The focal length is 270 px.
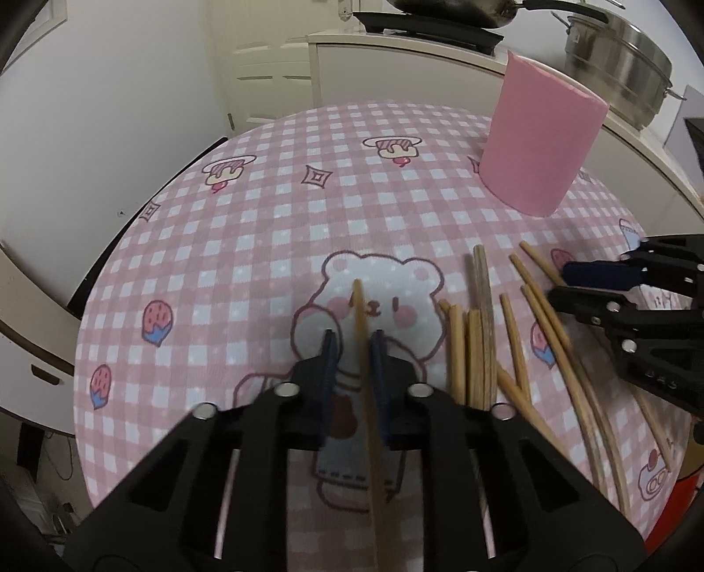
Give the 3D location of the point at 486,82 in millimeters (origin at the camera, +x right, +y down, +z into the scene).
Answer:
(211, -302, 318)

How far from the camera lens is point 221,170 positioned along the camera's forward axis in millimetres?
212

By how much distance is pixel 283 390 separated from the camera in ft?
0.239

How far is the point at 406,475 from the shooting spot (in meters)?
0.092

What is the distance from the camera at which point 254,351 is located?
0.125 metres

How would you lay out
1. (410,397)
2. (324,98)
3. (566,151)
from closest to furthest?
(410,397), (566,151), (324,98)

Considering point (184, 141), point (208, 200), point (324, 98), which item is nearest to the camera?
point (208, 200)

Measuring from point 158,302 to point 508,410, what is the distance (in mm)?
186

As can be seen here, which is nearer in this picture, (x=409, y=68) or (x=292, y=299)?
(x=292, y=299)

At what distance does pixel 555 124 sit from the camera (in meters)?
0.116

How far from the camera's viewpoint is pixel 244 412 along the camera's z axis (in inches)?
2.46

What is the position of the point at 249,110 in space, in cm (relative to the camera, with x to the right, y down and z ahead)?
(-55.7, -85.9, 119.2)

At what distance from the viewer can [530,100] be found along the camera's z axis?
0.392ft

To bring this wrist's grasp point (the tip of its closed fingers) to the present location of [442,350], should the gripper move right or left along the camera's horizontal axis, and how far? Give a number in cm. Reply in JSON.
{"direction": "right", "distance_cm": 4.4}

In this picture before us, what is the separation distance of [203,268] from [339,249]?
0.087 metres

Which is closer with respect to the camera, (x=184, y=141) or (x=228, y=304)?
(x=228, y=304)

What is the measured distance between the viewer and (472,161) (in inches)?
8.47

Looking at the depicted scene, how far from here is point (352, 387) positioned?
0.116 m

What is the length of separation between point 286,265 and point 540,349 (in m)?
0.153

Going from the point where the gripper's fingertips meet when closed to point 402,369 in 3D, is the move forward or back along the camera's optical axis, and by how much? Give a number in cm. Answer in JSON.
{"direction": "back", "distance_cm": 3.8}

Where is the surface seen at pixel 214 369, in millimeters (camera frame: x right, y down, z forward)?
(-71, 50, 119)

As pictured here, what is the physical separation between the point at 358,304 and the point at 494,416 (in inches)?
3.55

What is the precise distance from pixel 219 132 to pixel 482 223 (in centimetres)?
171.3

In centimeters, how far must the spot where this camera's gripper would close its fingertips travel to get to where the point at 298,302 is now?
3.6

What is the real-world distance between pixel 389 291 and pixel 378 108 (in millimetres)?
238

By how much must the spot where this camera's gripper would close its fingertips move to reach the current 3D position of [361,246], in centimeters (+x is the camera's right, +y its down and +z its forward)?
(0.5, -4.9, 3.0)
